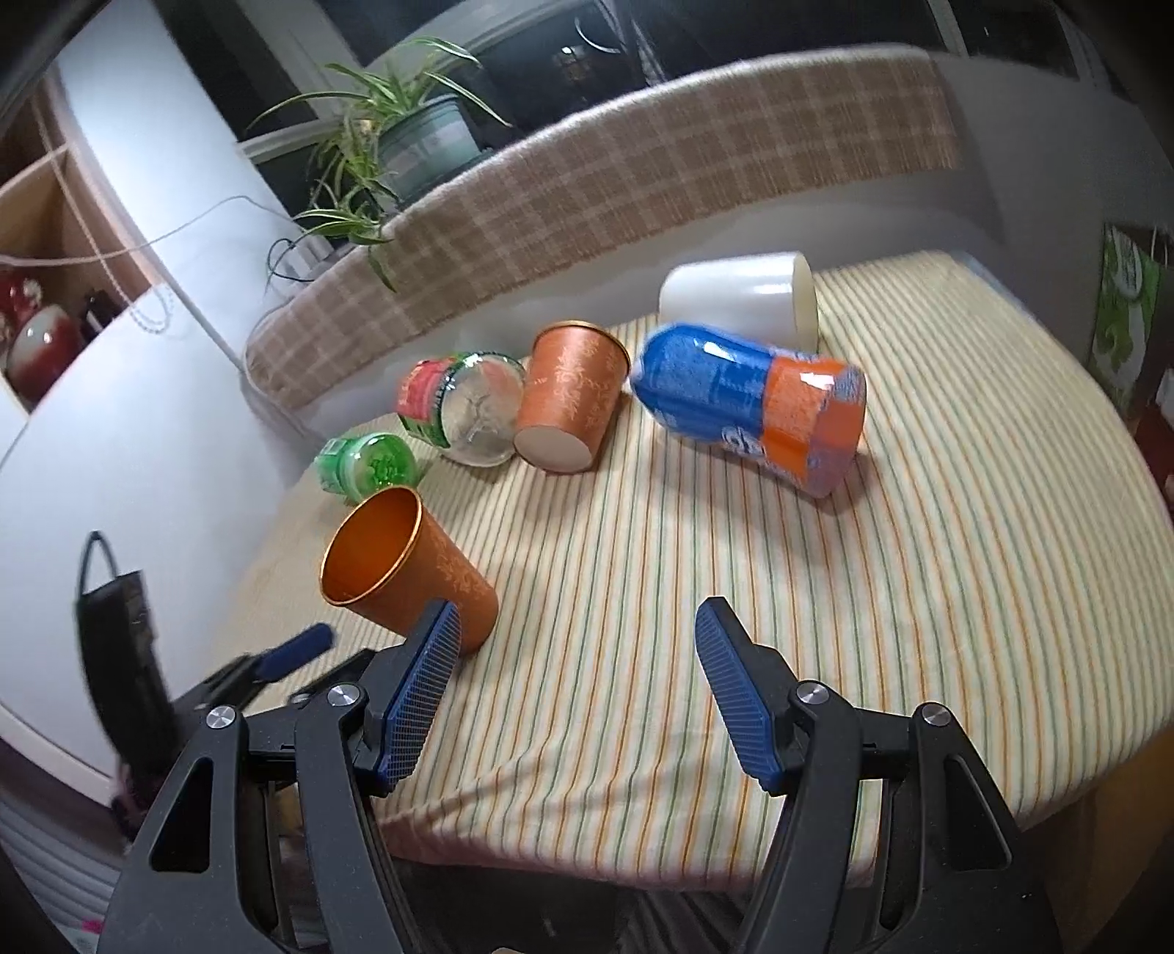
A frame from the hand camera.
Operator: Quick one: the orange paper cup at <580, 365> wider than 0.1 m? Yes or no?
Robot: No
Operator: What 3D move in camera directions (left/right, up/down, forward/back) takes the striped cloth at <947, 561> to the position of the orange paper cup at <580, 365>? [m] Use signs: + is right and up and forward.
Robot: -0.159, +0.107, +0.127
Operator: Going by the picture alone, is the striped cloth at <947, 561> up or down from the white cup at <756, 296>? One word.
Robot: down
